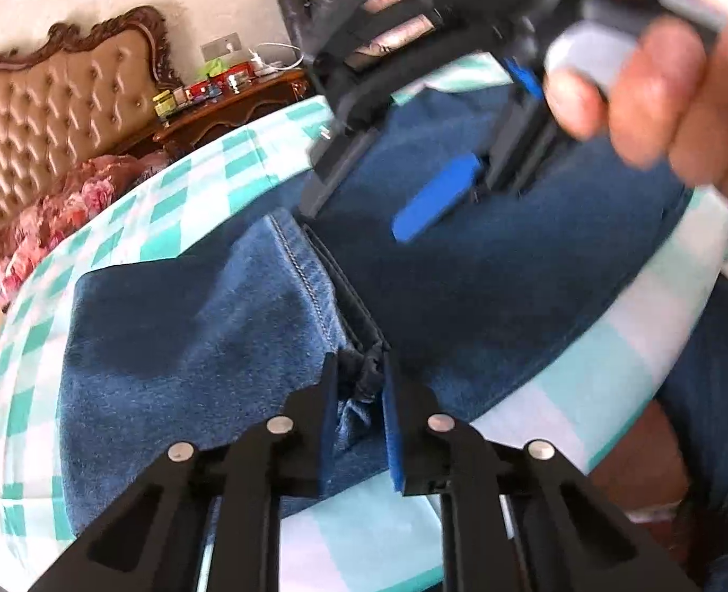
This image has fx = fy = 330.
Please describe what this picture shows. A gripper pinches a piece of dark blue denim lying on a checked cover, while a hand and a second gripper-like device appear above it and a tufted headboard and a cluttered bedside table are visible in the background.
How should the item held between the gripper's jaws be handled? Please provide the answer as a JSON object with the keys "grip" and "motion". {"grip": "Hold the bunched fabric firmly enough that it does not slip.", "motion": "Move it slowly and smoothly so that the fabric does not snag or crease further."}
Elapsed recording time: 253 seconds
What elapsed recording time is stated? The stated elapsed recording time is 253 seconds.
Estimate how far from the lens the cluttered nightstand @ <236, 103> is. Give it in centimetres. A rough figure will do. approximately 85 cm
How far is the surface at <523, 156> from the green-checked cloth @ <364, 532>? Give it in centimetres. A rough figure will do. approximately 15 cm
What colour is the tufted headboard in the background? Tan with dark brown trim.
